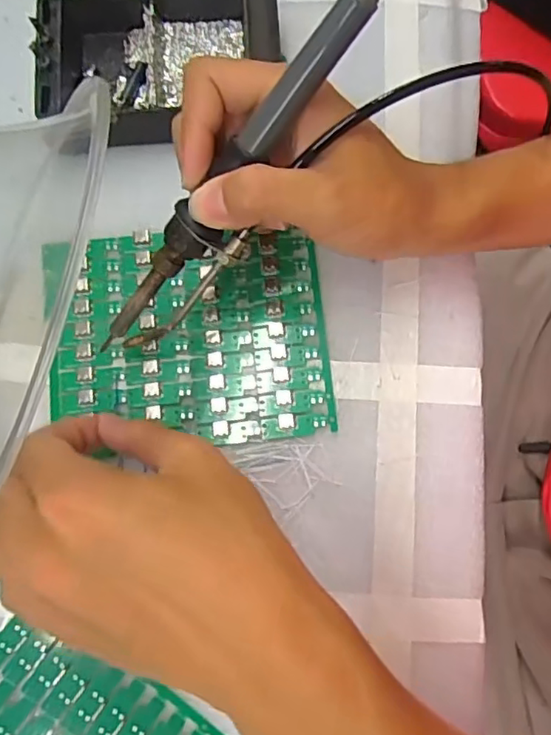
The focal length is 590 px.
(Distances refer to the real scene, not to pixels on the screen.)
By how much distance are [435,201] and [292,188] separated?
7.4 centimetres

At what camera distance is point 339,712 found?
18.7cm

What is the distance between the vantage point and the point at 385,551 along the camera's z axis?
28.5 cm

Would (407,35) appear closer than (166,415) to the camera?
No

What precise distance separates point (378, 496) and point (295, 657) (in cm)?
11.2

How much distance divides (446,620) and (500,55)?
2.203 feet

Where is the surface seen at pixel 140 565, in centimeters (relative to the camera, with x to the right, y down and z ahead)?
(-4.3, 6.3, 19.3)

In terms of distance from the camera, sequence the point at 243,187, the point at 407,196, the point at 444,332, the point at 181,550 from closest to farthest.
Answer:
the point at 181,550 → the point at 243,187 → the point at 407,196 → the point at 444,332

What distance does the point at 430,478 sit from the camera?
0.291 m

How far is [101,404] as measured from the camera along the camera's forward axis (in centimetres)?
29.7

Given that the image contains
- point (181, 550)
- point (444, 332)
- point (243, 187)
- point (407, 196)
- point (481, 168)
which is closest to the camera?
point (181, 550)

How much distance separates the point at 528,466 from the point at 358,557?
0.250m

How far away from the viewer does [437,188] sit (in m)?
0.254

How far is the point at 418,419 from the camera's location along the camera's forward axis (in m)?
0.295

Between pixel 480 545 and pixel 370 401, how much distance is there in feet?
0.288

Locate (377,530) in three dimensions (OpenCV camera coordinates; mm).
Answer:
(50, 79, 287)

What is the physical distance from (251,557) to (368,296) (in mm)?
156

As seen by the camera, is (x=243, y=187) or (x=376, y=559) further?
(x=376, y=559)

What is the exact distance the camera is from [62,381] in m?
0.299

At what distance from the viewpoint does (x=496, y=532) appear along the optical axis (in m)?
0.481

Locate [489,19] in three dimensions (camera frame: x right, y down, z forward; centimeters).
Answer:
(25.6, -41.7, 68.3)

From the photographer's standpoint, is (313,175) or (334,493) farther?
(334,493)

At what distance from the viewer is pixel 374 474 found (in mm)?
291
